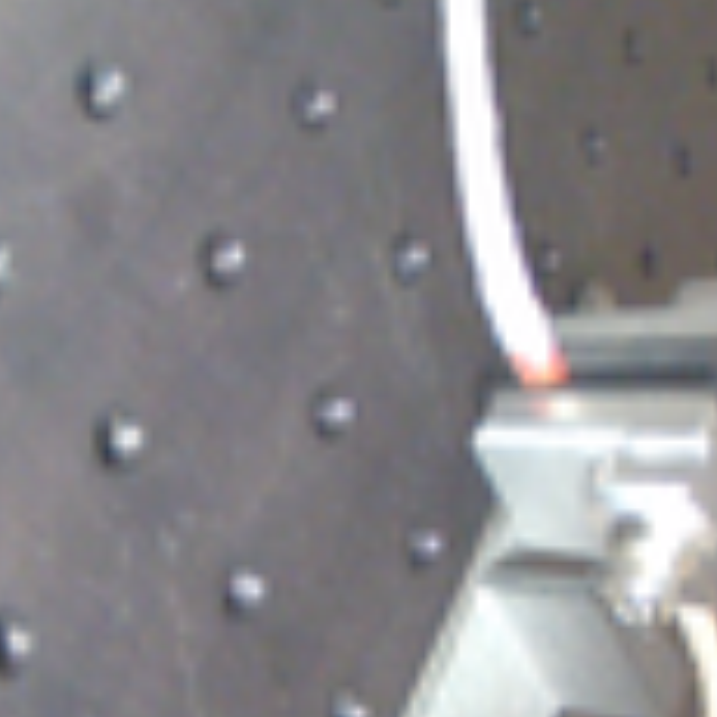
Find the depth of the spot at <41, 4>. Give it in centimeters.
About 12.0 cm.
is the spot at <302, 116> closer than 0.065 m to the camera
no
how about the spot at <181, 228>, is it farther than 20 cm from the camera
no
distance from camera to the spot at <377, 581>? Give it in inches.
Depth: 5.9 in.
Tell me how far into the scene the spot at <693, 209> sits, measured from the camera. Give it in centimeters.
Looks like 21.5 cm.
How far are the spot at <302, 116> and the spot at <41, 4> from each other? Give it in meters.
Around 0.046 m.
